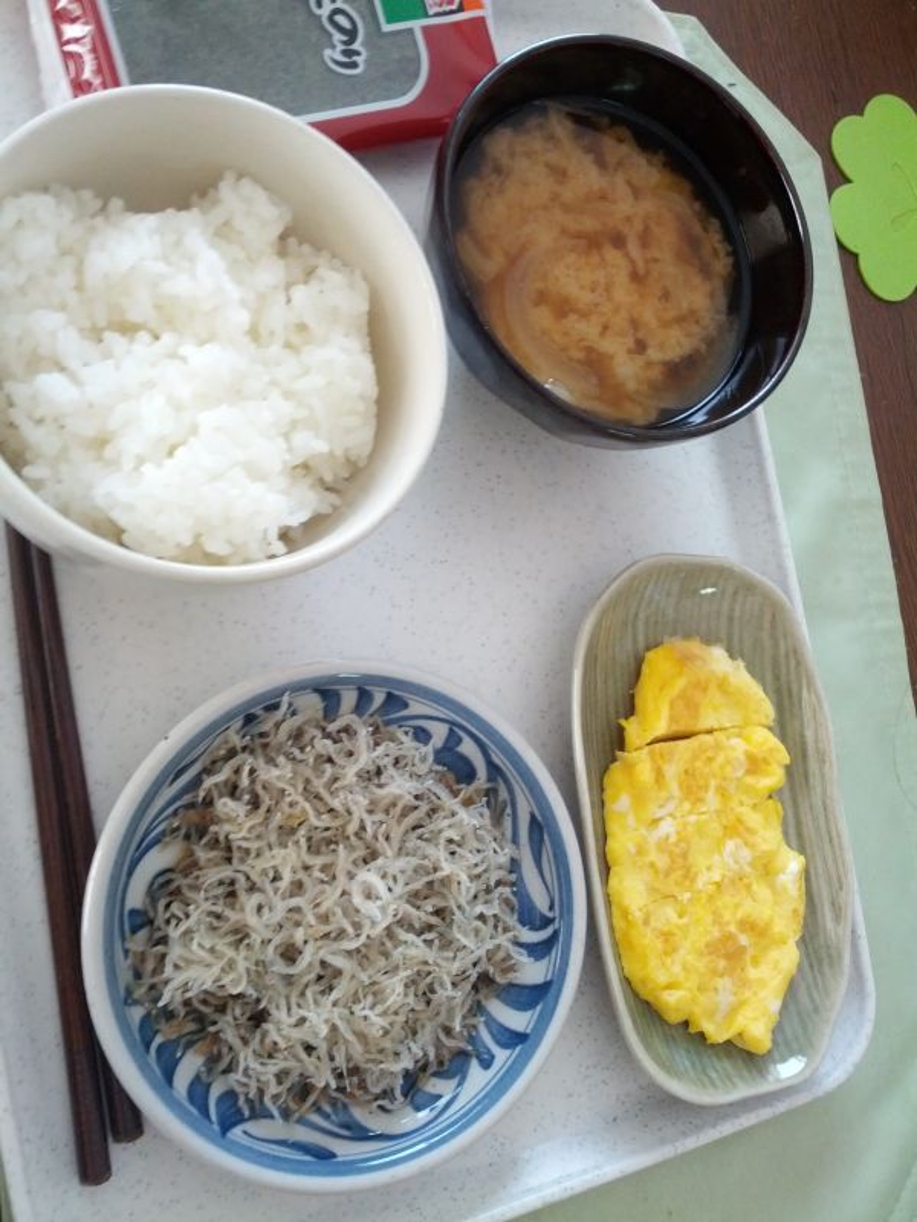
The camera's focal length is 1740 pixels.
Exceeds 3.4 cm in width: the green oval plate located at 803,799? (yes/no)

Yes

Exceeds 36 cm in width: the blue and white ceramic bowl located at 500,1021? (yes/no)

No

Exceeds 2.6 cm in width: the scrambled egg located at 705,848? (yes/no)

Yes

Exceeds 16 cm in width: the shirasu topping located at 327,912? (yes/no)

No

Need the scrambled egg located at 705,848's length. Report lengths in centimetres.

Somewhere around 12.2 cm.

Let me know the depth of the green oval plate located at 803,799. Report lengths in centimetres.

I'd estimate 55.9 cm.

